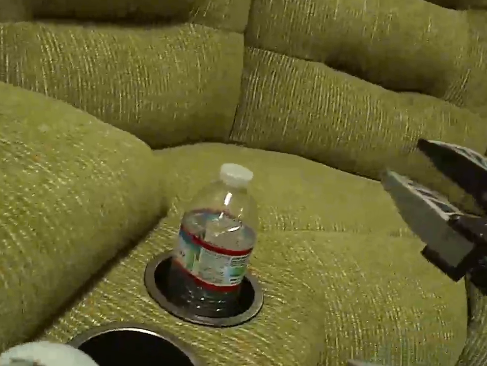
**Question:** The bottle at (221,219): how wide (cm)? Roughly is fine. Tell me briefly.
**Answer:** The bottle at (221,219) is roughly 6 centimetres across.

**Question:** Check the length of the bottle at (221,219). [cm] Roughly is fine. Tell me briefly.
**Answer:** Based on the photo, the length of the bottle at (221,219) is estimated at 13 centimetres.

